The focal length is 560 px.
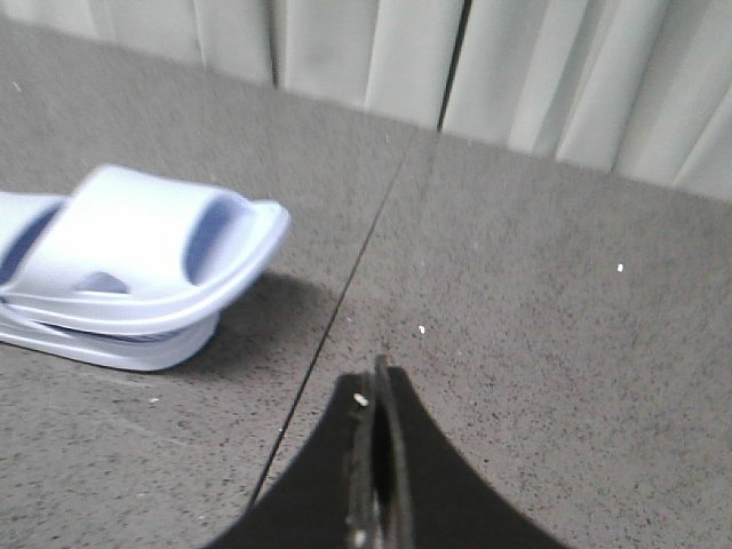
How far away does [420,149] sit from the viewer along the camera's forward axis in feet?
1.999

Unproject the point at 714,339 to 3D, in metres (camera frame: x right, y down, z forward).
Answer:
(0.276, 0.061, 0.446)

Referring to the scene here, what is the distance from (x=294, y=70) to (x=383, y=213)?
24.3 cm

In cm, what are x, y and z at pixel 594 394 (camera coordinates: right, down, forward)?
(15.9, 9.1, 38.9)

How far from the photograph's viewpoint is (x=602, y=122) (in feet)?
1.932

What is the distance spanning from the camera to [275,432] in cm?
33.4

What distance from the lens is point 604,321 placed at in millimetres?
444

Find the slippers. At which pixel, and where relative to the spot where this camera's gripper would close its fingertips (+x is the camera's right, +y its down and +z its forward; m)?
(138, 269), offset (-0.124, -0.028, 0.190)

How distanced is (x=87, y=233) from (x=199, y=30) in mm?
414

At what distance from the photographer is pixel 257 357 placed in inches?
14.66

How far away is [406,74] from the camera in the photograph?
61.4 centimetres

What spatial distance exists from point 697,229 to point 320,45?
0.435 metres

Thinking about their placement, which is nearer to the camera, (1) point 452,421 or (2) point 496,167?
(1) point 452,421

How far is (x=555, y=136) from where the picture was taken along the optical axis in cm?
62.3

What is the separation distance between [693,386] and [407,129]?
38.1 centimetres

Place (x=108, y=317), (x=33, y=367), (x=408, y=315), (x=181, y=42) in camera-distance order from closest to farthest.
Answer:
(x=108, y=317), (x=33, y=367), (x=408, y=315), (x=181, y=42)

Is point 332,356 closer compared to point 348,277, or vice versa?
point 332,356

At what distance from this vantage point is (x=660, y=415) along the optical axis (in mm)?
382
